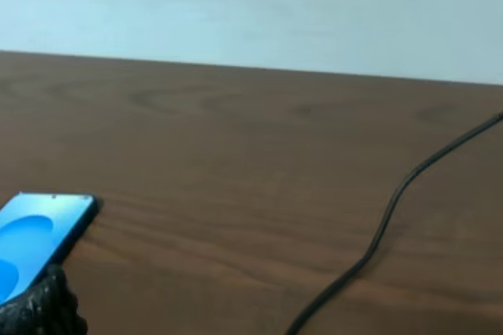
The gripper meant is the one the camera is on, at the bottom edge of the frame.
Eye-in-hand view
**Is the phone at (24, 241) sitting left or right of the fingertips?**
left

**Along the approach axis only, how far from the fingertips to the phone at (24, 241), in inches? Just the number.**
8.2

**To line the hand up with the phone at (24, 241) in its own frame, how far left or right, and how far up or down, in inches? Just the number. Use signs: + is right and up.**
(-8.1, -5.3)

